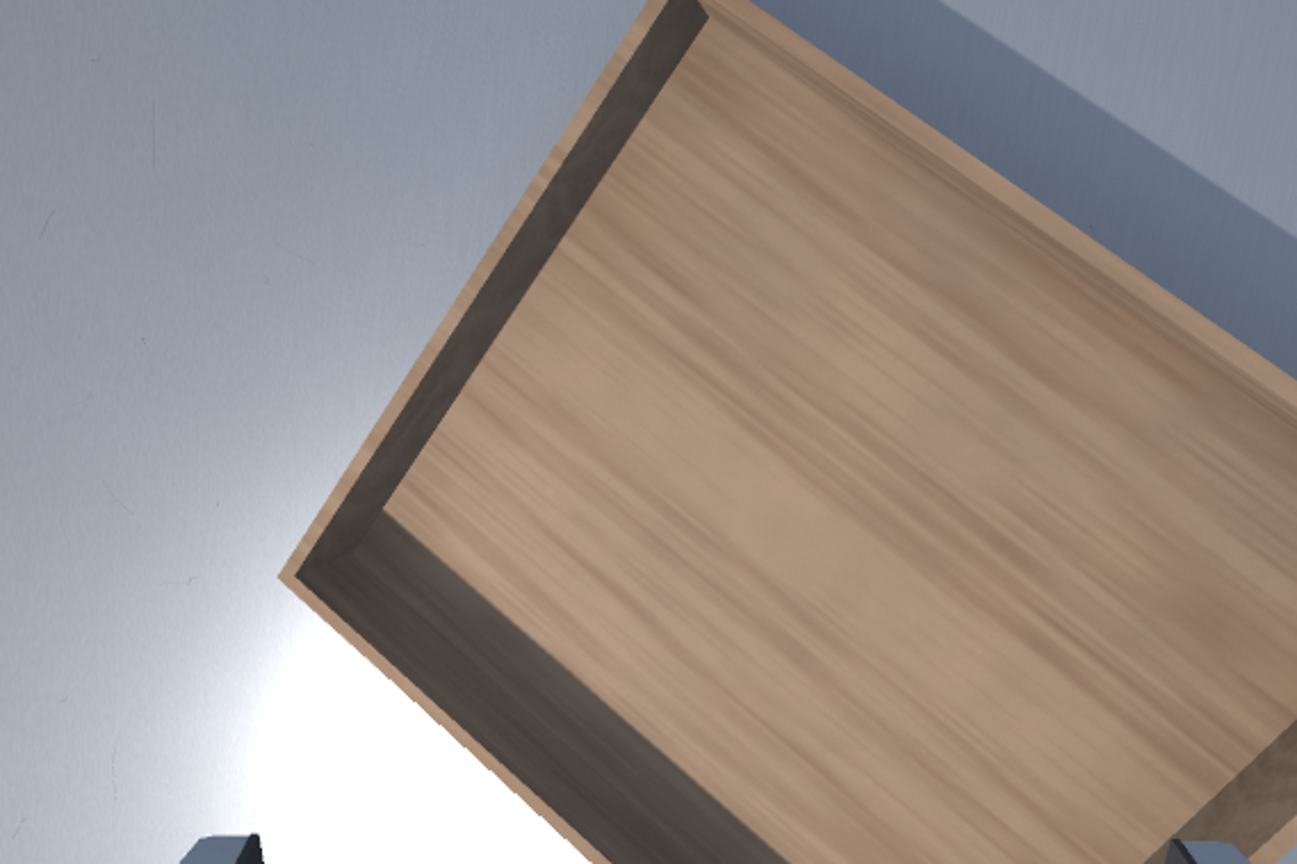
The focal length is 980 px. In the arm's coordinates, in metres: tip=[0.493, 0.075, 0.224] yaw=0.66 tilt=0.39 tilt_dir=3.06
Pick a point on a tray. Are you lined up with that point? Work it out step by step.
Tray: at (883, 543)
Where the gripper would land: (853, 524)
Error right in the picture ≈ 0.010 m
Error up in the picture ≈ -0.005 m
Picture right, in the arm's axes = (cos(yaw), sin(yaw)) = (cos(0.66), sin(0.66)) = (0.790, 0.613)
Picture up, in the arm's axes = (-sin(yaw), cos(yaw)) = (-0.613, 0.790)
Move = error right × picture right + error up × picture up = 0.010 × (0.790, 0.613) + (-0.005) × (-0.613, 0.790) = (0.011, 0.002) m
New position = tip + move = (0.493, 0.075) + (0.011, 0.002) = (0.504, 0.077) m
Distance to move = √(0.011² + 0.002²) = 0.011 m
Lined up (within 0.02 m)? 0.011 < 0.02, so yes
